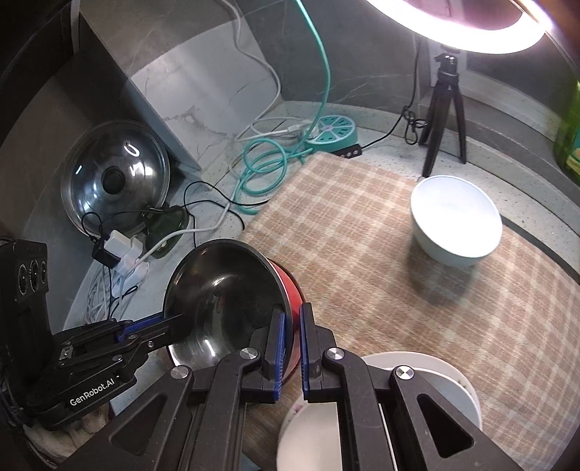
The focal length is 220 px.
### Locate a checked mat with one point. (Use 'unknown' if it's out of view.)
column 363, row 246

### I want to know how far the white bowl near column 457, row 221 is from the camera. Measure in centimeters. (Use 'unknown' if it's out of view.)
17.6

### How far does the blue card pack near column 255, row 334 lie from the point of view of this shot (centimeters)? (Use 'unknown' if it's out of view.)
unknown

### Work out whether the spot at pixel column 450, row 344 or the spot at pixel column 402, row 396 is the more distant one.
spot at pixel column 450, row 344

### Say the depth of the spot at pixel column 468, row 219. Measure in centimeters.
17.2

